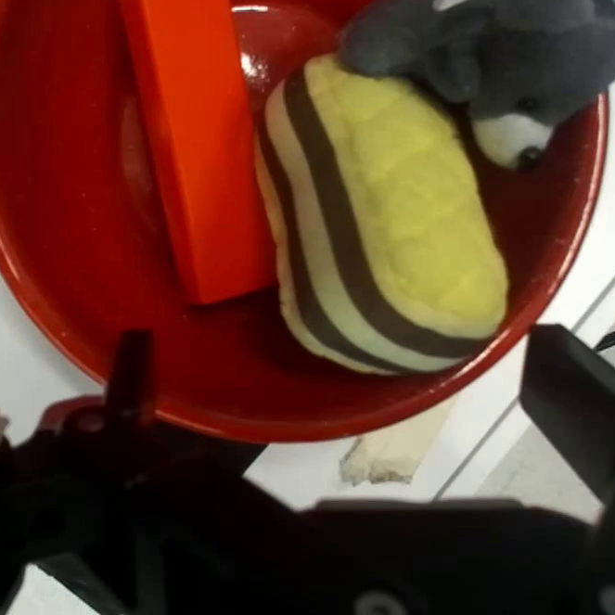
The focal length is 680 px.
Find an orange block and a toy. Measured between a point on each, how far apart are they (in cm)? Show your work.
Orange block: pixel (176, 8), depth ~ 19.2 cm
Toy: pixel (390, 263), depth ~ 16.0 cm
Gap across the image ~ 9.0 cm
Depth gap = 19.2 - 16.0 = 3.2 cm
Total distance = sqrt(gap across the image**2 + depth gap**2) = sqrt(9.0**2 + 3.2**2) = 9.6 cm
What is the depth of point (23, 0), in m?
0.161
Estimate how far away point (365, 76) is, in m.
0.172
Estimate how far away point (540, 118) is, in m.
0.171
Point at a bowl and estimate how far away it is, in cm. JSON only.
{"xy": [53, 138], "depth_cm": 19.0}
